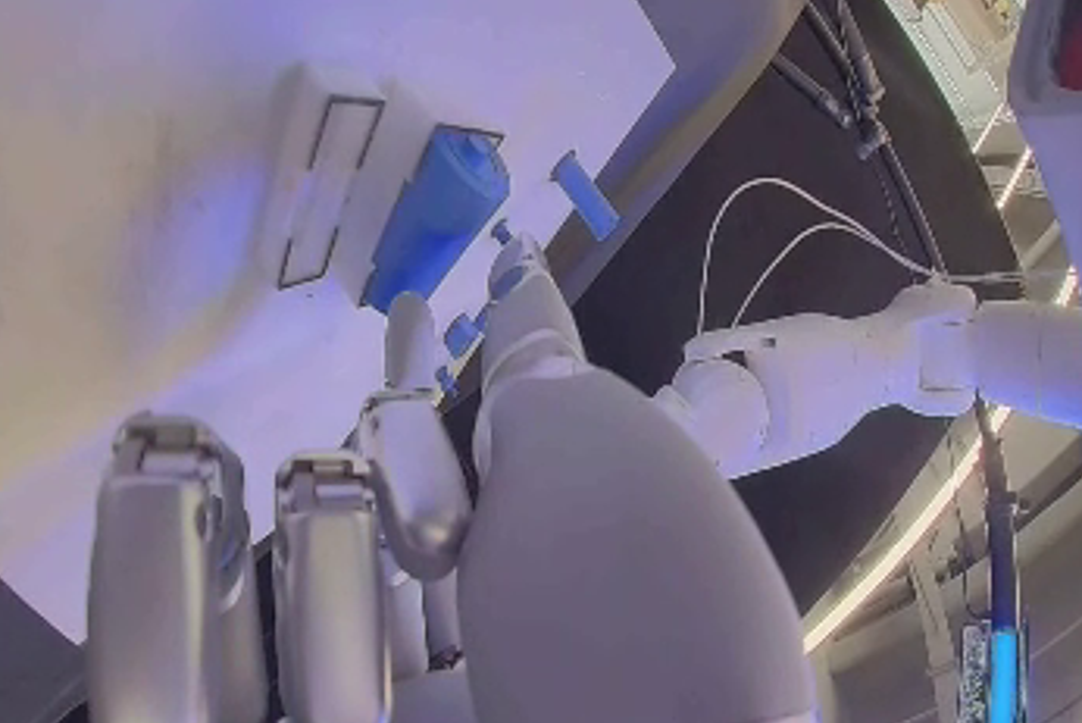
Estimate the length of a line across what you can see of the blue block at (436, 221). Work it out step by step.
Physical size ≈ 2.5 cm
Edge pixels: (398, 201), (470, 239)
Size in pixels = √((470 - 398)² + (239 - 201)²) = 81 px
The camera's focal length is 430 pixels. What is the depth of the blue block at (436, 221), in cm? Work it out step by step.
Depth = focal length · physical size / size in pixels = 430 · 2.5 / 81 = 13.3 cm
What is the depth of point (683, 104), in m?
0.341
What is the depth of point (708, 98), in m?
0.386
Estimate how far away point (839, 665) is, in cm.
213.3
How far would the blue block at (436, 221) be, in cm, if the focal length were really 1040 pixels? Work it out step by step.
Depth = focal length · physical size / size in pixels = 1040 · 2.5 / 81 = 32.1 cm
